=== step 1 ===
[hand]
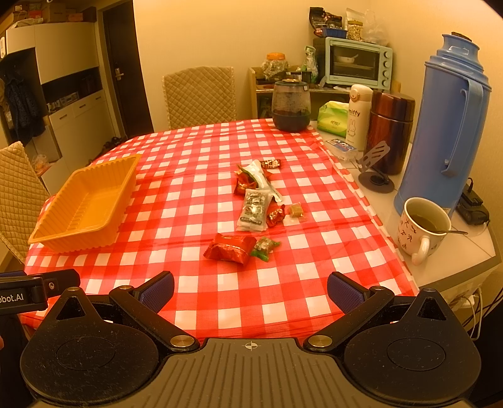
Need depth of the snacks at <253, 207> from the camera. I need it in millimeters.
396 millimetres.
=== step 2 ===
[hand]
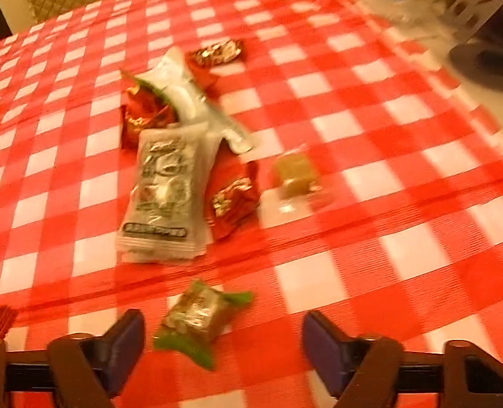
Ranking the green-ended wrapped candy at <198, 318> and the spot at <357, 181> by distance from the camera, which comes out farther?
The spot at <357, 181>.
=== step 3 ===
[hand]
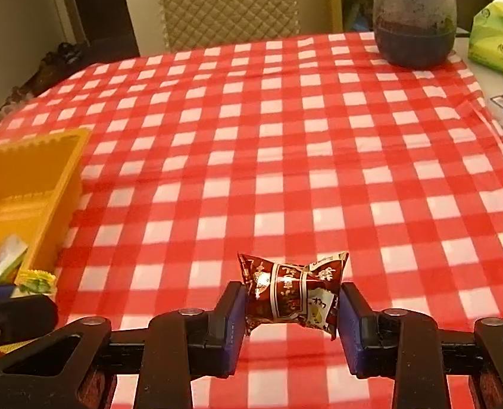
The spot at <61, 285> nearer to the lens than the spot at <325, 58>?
Yes.
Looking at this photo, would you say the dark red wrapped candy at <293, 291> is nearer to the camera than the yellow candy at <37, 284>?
Yes.
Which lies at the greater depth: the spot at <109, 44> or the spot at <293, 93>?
The spot at <109, 44>.
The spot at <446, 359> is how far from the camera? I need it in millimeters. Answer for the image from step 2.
80 millimetres.
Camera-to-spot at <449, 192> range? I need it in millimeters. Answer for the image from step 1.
286 millimetres.
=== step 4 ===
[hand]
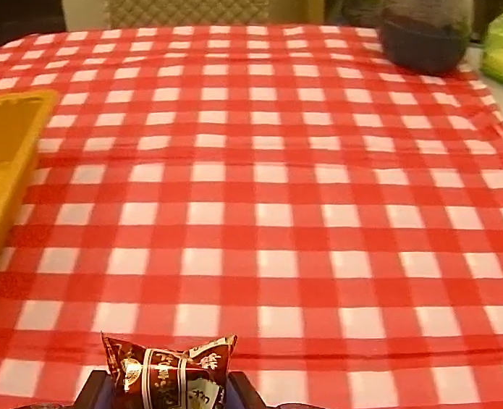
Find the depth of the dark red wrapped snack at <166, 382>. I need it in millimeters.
135 millimetres.
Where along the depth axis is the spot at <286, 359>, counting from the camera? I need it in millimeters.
330 millimetres.
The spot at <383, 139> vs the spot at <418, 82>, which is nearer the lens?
The spot at <383, 139>.
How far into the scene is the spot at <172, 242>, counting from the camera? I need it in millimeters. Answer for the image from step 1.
375 millimetres.
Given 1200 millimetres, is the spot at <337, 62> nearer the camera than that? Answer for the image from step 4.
Yes.
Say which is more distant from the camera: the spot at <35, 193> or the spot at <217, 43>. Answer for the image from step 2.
The spot at <217, 43>.
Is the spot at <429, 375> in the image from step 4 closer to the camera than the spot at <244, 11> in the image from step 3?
Yes.
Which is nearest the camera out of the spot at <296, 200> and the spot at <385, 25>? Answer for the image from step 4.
The spot at <296, 200>.
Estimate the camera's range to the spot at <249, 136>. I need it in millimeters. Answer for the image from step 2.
267 millimetres.
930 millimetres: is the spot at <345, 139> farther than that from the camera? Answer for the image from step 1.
No.
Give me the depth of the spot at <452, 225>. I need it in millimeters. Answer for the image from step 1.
350 millimetres.
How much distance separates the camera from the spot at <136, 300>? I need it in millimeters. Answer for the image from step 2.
197 millimetres.
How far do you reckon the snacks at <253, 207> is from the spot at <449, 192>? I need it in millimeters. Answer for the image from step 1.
347 millimetres.
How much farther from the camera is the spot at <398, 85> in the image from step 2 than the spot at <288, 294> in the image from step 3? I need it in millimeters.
151 millimetres.
